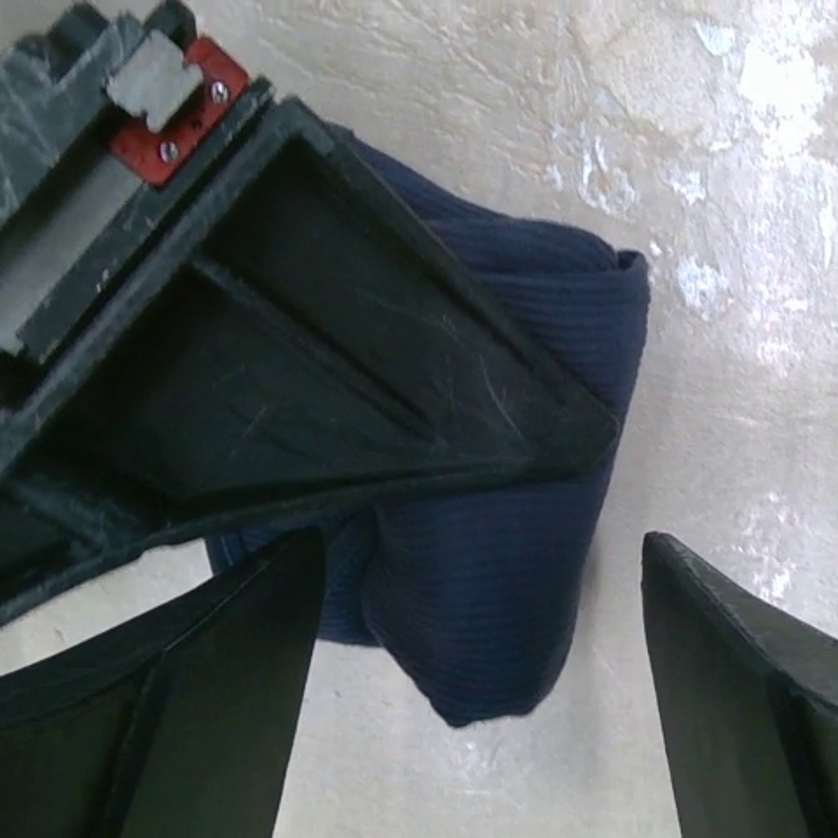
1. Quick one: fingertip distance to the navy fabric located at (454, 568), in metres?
~0.013 metres
